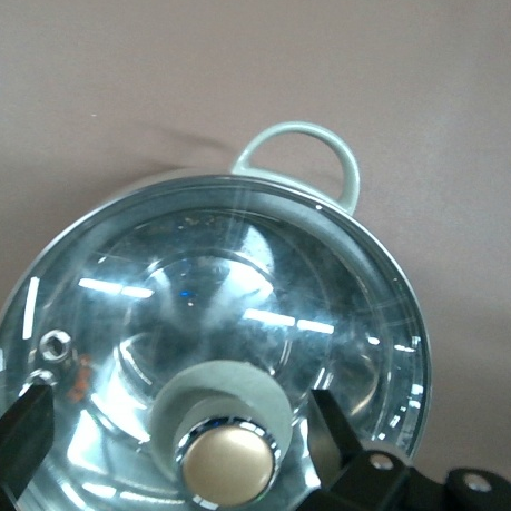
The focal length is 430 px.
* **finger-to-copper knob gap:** 33 mm
